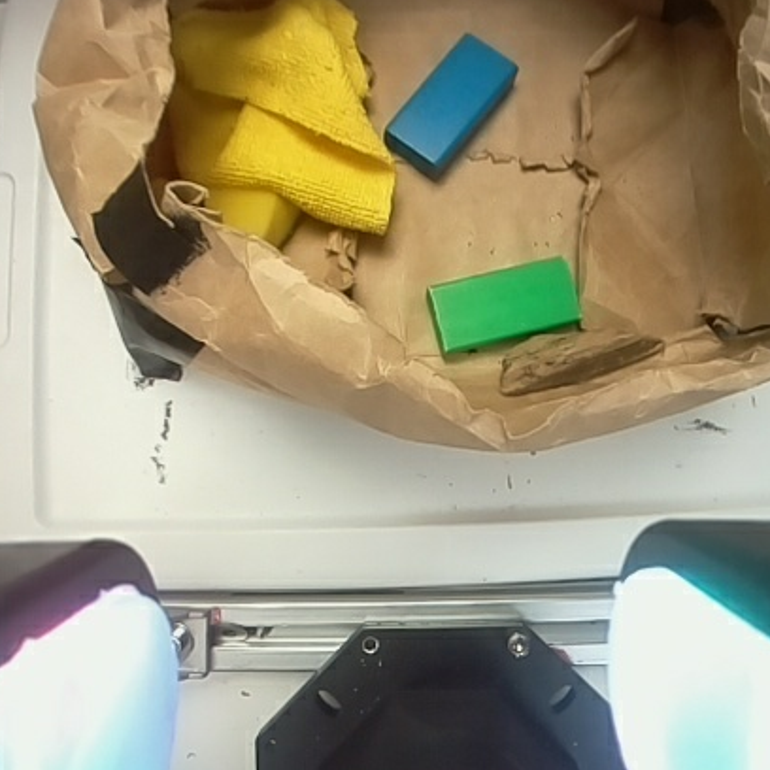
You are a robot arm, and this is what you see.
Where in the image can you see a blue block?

<451, 100>

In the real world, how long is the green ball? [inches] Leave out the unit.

can't see any green ball

